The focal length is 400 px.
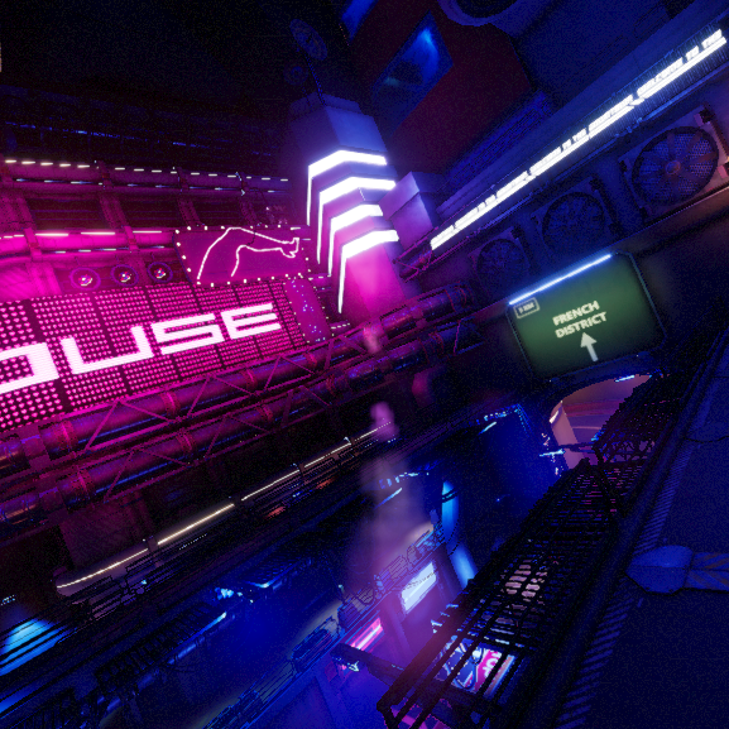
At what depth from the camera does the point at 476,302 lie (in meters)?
30.1

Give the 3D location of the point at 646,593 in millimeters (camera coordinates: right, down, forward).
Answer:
(3569, 2892, 4937)

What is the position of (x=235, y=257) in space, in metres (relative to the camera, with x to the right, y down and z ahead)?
(-9.42, -7.88, 30.24)

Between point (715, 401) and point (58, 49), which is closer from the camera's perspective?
point (715, 401)

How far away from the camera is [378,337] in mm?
28816

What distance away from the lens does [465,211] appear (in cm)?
2813

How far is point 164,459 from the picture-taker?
21.7 meters

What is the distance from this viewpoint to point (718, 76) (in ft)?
61.3

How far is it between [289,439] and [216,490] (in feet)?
21.1

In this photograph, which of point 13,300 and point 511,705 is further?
point 13,300

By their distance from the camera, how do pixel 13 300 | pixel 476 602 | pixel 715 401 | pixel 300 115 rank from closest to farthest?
pixel 476 602 → pixel 715 401 → pixel 13 300 → pixel 300 115

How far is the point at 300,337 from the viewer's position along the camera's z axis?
31.5 meters

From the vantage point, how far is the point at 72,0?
151 feet

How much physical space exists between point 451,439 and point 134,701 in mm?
22935

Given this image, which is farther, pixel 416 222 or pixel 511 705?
pixel 416 222

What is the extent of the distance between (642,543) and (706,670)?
2.39m

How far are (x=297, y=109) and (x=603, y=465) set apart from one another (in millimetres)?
39050

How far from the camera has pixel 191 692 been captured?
72.9ft

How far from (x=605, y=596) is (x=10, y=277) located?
30.6m

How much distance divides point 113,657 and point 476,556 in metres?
22.5

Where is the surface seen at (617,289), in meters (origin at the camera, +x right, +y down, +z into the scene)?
(13.69, -4.03, 21.54)

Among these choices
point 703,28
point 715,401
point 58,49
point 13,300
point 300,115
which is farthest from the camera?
point 58,49

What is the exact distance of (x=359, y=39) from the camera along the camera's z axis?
133ft
